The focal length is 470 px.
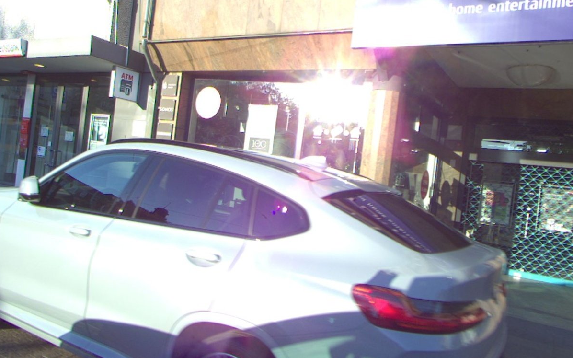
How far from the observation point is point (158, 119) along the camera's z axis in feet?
31.3

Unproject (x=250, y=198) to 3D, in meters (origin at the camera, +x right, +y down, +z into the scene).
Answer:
(-0.20, 0.10, 2.59)

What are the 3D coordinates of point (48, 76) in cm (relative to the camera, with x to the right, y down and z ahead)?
(-587, -242, 1174)

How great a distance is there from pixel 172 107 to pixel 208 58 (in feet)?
4.35

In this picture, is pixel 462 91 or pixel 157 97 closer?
pixel 157 97

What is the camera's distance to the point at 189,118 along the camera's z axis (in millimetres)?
9620

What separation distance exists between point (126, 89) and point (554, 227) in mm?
9070

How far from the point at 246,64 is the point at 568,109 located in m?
6.33

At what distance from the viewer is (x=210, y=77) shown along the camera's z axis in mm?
9292

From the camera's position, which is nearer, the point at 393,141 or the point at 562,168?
the point at 393,141

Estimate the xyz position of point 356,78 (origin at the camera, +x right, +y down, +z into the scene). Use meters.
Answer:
(1.17, -1.61, 7.88)

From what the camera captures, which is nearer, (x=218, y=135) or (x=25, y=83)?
(x=218, y=135)

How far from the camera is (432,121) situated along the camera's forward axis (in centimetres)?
1056

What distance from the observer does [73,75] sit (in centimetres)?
1113

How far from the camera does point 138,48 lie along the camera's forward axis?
392 inches

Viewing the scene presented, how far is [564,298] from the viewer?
7.94 metres

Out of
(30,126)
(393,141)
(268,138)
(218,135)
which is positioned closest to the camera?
(393,141)

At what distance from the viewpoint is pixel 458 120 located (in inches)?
405

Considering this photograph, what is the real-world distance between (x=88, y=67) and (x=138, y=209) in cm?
834

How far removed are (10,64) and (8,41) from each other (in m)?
1.33

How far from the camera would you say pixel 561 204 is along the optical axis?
381 inches

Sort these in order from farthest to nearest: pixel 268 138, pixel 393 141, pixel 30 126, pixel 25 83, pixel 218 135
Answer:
pixel 25 83
pixel 30 126
pixel 218 135
pixel 268 138
pixel 393 141

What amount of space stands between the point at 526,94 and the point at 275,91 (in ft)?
20.6
